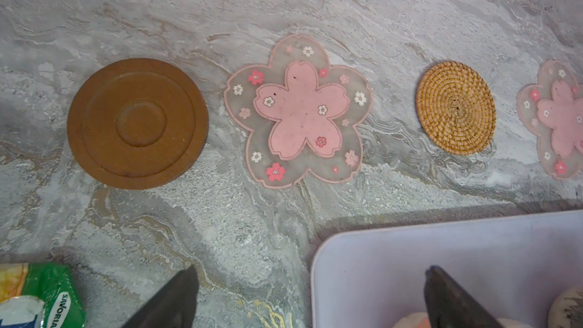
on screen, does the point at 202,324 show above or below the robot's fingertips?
Below
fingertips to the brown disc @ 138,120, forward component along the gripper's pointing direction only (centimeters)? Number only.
15
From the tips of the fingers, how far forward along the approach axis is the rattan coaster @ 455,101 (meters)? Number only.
0.24
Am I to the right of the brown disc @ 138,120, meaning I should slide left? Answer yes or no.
Yes
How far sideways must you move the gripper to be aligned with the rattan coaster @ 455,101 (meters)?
right: 0.17
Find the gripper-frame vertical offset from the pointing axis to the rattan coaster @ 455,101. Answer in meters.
down: 0.03
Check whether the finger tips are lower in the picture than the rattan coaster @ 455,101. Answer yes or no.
Yes
